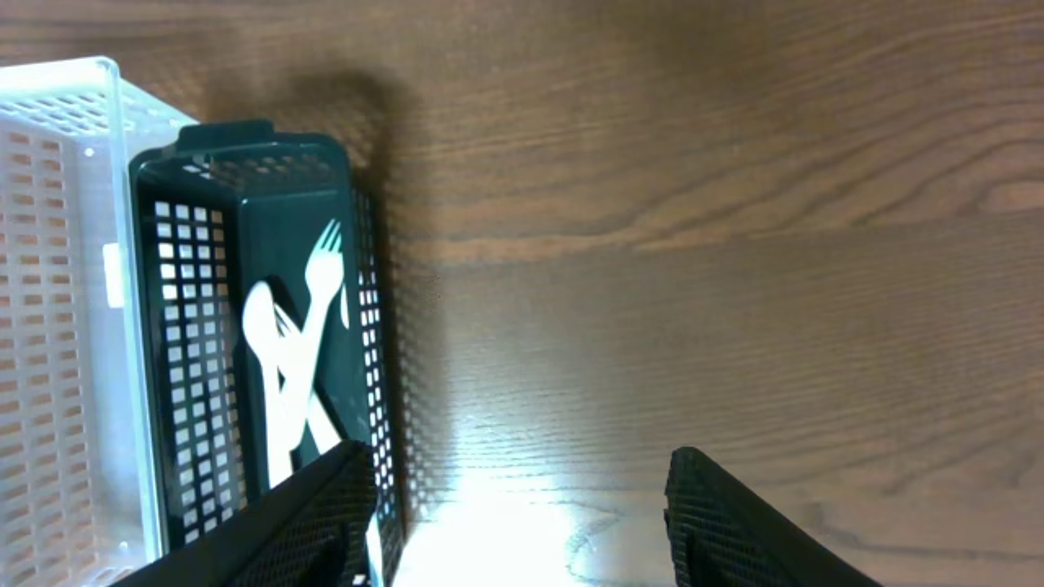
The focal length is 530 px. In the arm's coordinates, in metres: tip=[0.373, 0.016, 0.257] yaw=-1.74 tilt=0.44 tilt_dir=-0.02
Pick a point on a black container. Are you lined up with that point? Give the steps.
Black container: at (240, 189)
Spot straight below the gripper: (545, 344)
Error right in the image ≈ -0.205 m
Error up in the image ≈ 0.103 m
Image right, in the arm's axes = (cos(yaw), sin(yaw)) = (cos(-1.74), sin(-1.74)) = (-0.168, -0.986)
Image up, in the arm's axes = (-sin(yaw), cos(yaw)) = (0.986, -0.168)
Move = error right × image right + error up × image up = -0.205 × (-0.168, -0.986) + 0.103 × (0.986, -0.168) = (0.136, 0.185) m
New position = tip + move = (0.373, 0.016) + (0.136, 0.185) = (0.509, 0.201) m
Length of the move = √(0.136² + 0.185²) = 0.230 m
Lined up (within 0.02 m)? 0.230 ≥ 0.02, so no
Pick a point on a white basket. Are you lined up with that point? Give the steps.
White basket: at (77, 475)
Spot straight below the gripper: (545, 344)
Error right in the image ≈ -0.325 m
Error up in the image ≈ -0.094 m
Image right, in the arm's axes = (cos(yaw), sin(yaw)) = (cos(-1.74), sin(-1.74)) = (-0.168, -0.986)
Image up, in the arm's axes = (-sin(yaw), cos(yaw)) = (0.986, -0.168)
Move = error right × image right + error up × image up = -0.325 × (-0.168, -0.986) + (-0.094) × (0.986, -0.168) = (-0.038, 0.336) m
New position = tip + move = (0.373, 0.016) + (-0.038, 0.336) = (0.335, 0.352) m
Length of the move = √((-0.038)² + 0.336²) = 0.338 m
Lined up (within 0.02 m)? 0.338 ≥ 0.02, so no
